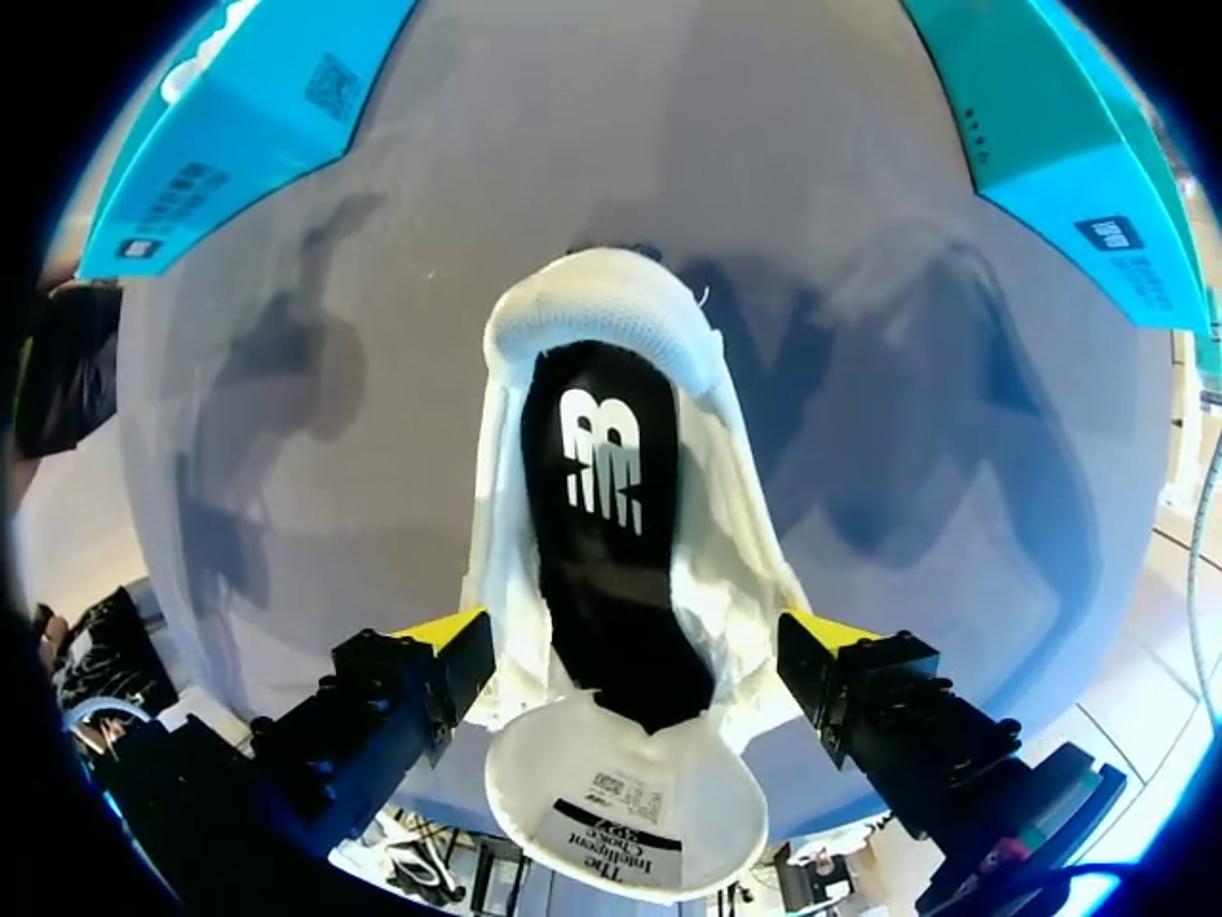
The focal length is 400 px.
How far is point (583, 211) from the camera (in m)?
0.161
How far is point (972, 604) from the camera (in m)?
0.217
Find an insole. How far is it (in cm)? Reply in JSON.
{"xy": [596, 472], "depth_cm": 15.6}
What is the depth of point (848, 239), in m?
0.162
